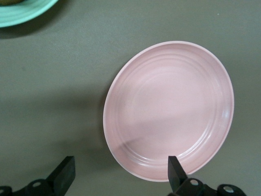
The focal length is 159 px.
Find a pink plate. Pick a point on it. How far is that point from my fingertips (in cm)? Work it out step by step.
Where the fingertips would meet: at (121, 159), depth ≈ 16.4 cm
Pink plate: at (171, 106), depth ≈ 23.9 cm
Ahead = object depth - fingertip depth = 23.9 - 16.4 = 7.5 cm
Right of the fingertips ≈ 7.0 cm
Down from the fingertips ≈ -5.2 cm
Distance = sqrt(ahead^2 + right^2 + down^2) = sqrt(7.5^2 + 7.0^2 + (-5.2)^2) = 11.5 cm
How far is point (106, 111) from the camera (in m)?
0.192
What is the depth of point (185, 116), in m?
0.248
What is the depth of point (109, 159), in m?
0.229
